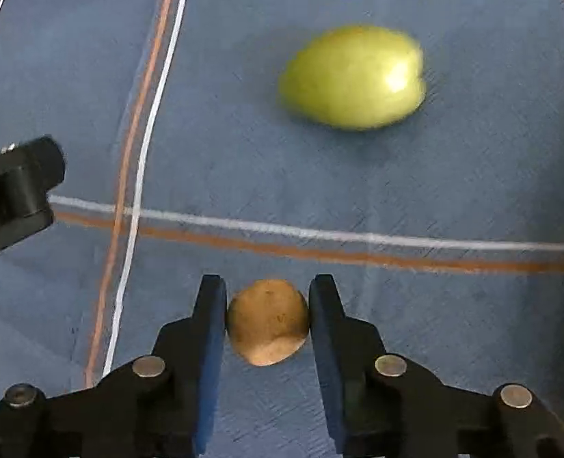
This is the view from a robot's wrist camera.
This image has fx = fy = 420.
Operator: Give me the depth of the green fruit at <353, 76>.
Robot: Approx. 12.9 centimetres.
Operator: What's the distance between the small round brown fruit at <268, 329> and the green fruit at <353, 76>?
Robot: Approx. 8.4 centimetres.
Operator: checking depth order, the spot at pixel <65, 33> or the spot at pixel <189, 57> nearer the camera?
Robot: The spot at pixel <189, 57>.
